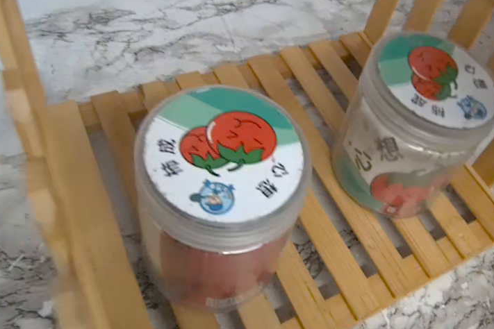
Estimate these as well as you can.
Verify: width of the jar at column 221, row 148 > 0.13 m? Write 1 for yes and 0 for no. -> 0
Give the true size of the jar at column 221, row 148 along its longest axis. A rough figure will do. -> About 0.11 m, I think.
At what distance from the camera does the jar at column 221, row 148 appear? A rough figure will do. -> It's 0.22 m away.
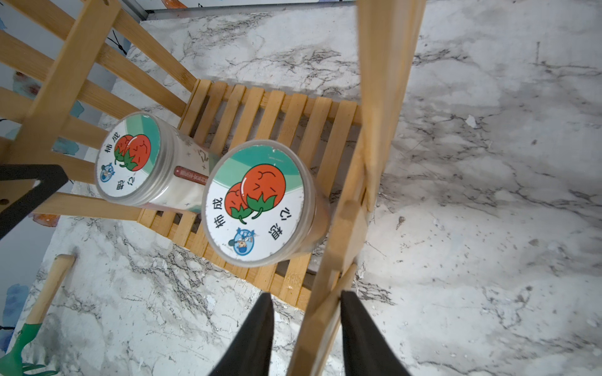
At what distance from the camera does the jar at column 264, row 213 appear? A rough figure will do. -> It's 0.14 m away.
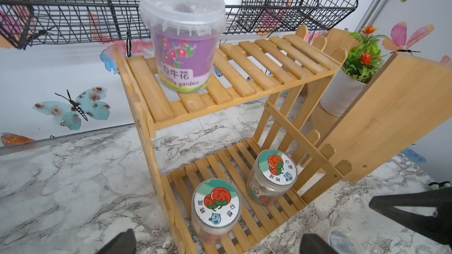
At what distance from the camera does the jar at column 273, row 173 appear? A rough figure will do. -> It's 0.34 m away.
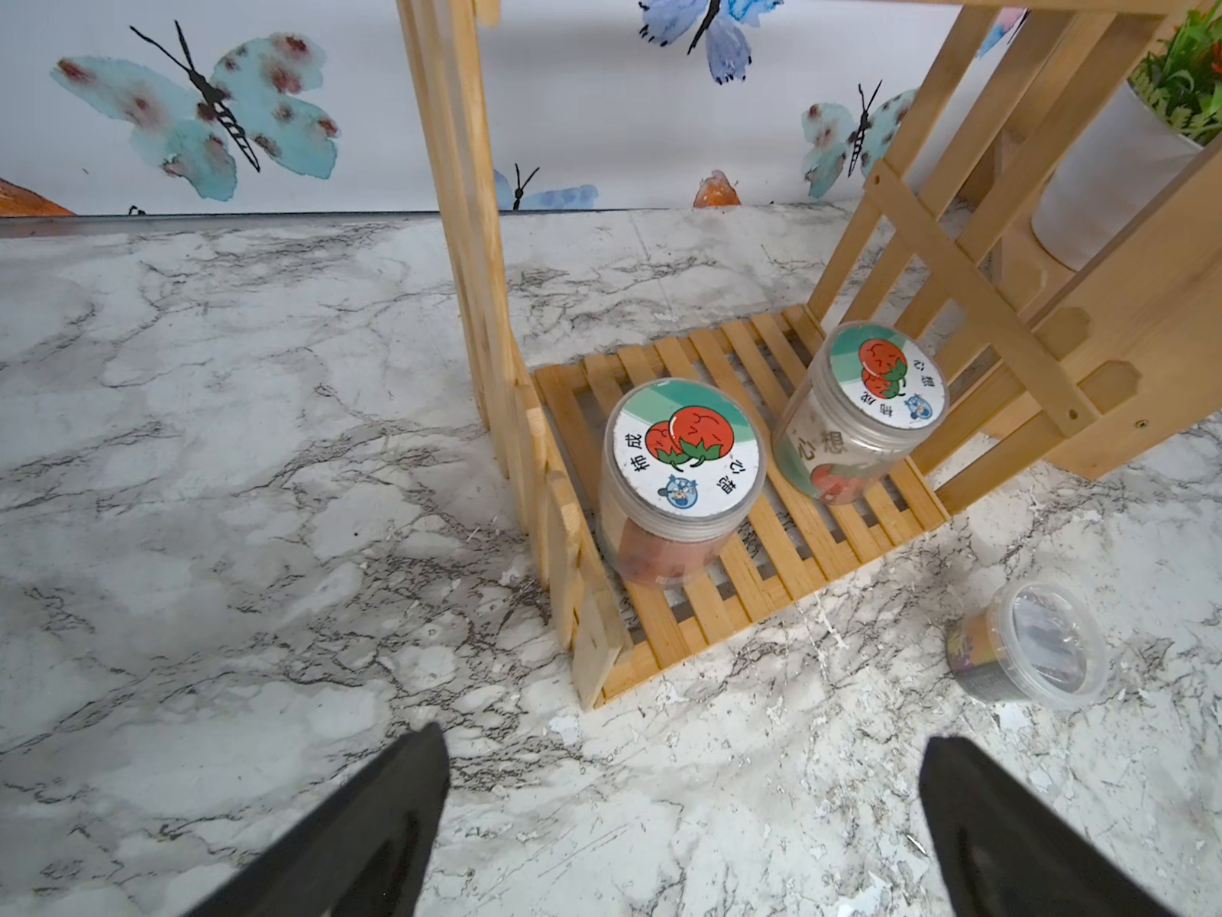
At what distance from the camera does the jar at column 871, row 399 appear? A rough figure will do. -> It's 0.30 m away.
